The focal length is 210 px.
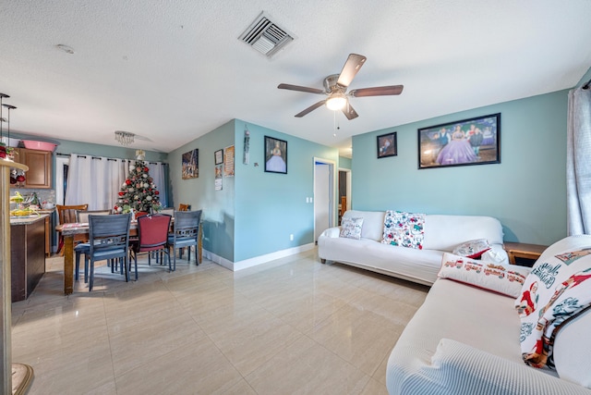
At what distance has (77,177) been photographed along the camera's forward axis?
14.8 feet

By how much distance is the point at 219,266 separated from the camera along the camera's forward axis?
3.54m

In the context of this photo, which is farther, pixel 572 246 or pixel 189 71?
pixel 189 71

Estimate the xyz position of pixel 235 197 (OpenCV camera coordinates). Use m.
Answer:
(-0.95, 0.00, 3.34)

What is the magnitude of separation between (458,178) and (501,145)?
0.62 m

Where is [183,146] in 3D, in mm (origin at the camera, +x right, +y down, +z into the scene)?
(-2675, -1211, 4984)

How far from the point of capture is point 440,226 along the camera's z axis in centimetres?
299

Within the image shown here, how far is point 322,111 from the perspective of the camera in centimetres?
301

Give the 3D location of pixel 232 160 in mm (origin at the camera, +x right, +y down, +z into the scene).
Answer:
(-1023, -597, 3381)

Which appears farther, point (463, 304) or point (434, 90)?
point (434, 90)

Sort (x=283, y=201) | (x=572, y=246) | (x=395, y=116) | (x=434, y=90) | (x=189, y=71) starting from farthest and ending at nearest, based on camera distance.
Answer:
1. (x=283, y=201)
2. (x=395, y=116)
3. (x=434, y=90)
4. (x=189, y=71)
5. (x=572, y=246)

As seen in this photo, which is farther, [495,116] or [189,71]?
[495,116]

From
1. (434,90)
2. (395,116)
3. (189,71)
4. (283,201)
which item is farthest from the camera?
(283,201)

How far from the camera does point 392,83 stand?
2.29m

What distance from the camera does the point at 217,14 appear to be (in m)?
1.41

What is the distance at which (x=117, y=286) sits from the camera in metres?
2.73

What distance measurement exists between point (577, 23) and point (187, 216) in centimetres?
450

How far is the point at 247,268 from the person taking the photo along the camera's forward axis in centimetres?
344

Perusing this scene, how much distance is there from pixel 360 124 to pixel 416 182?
1.34m

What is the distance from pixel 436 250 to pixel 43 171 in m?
7.20

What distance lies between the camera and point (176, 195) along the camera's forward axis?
536 cm

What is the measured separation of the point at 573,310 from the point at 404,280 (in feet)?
7.62

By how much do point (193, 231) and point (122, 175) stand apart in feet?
10.1
